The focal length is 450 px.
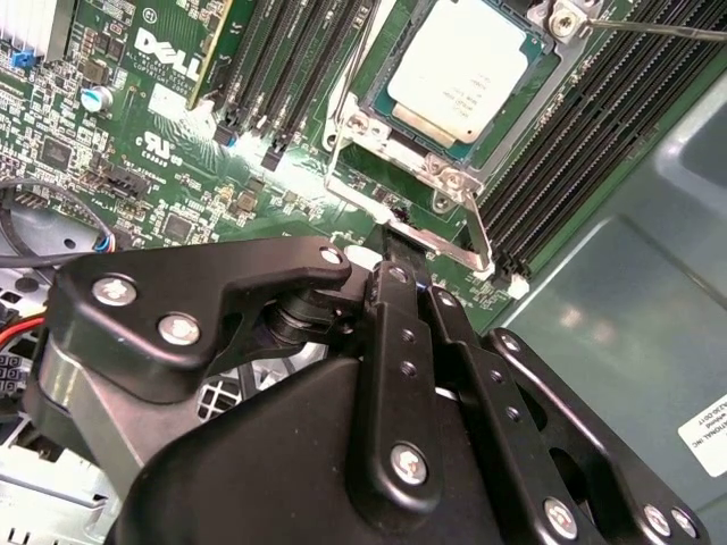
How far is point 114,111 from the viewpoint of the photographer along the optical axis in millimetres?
185

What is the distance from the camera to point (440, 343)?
0.109 meters

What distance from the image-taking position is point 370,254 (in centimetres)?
14.4

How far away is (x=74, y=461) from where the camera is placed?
19.1 cm

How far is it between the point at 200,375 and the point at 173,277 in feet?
0.066

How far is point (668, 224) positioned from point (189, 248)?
0.560 ft

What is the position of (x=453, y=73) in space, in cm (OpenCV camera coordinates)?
(3.5, -7.4, 16.9)

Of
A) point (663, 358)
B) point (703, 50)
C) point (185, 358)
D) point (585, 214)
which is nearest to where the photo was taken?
point (185, 358)

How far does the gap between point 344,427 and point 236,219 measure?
157 mm

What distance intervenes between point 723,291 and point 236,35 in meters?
0.182

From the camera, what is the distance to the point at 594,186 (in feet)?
0.645

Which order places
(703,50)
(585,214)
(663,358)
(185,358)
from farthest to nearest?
(585,214) > (703,50) > (663,358) > (185,358)

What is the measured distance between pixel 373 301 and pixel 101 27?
0.509ft

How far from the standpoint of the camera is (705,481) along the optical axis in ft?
0.393

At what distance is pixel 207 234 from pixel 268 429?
16.6cm

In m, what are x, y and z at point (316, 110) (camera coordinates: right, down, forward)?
(-0.019, -0.065, 0.184)

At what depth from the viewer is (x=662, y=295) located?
158 mm

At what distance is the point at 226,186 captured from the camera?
0.202 meters

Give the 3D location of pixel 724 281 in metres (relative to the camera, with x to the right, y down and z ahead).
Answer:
(0.114, 0.003, 0.140)

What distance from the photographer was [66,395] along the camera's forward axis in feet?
0.231

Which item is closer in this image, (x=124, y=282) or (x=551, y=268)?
(x=124, y=282)

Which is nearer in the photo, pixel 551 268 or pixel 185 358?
pixel 185 358
